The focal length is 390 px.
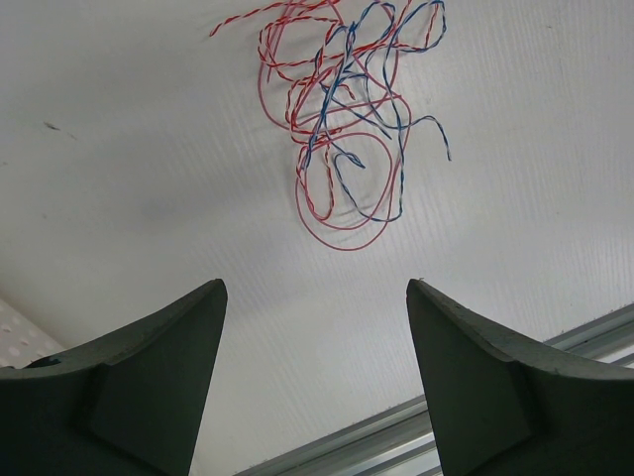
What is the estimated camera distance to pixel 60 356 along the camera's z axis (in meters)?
0.08

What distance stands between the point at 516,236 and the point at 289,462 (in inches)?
9.67

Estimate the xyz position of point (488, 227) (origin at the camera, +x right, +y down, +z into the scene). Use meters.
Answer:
(0.128, -0.015, 0.267)

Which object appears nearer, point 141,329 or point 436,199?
point 141,329

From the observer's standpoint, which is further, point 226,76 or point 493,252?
point 493,252

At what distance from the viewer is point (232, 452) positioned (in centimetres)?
30.0

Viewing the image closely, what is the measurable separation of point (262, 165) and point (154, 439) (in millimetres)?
171

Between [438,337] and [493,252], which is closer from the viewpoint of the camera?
[438,337]

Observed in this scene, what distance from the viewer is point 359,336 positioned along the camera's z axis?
281 mm

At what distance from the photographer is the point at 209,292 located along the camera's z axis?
0.13 meters

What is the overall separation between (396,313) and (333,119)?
142mm

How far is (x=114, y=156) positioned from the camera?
0.721 ft

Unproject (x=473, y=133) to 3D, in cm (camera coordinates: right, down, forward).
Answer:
(10.7, -7.4, 24.3)

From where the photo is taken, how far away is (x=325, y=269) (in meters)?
0.26

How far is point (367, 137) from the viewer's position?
235mm

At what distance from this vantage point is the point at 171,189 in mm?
230

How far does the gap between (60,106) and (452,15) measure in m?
0.22
